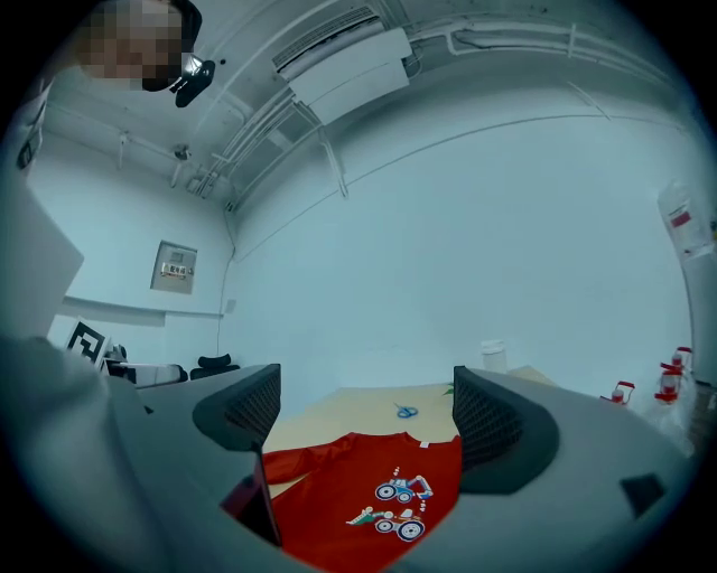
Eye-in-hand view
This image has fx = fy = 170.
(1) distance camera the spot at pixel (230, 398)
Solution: 0.045 metres
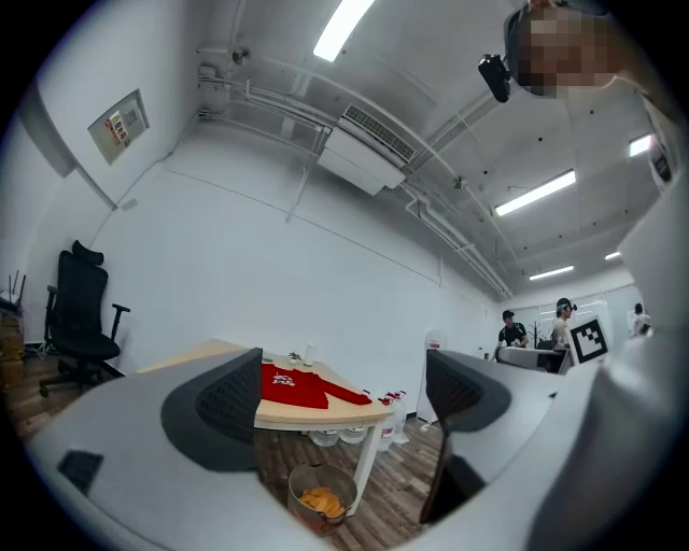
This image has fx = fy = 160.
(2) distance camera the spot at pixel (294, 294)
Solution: 1.471 metres
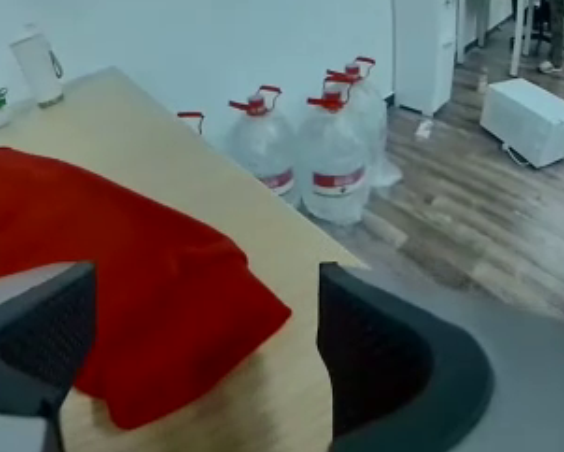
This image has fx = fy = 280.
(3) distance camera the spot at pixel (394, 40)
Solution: 1.468 metres
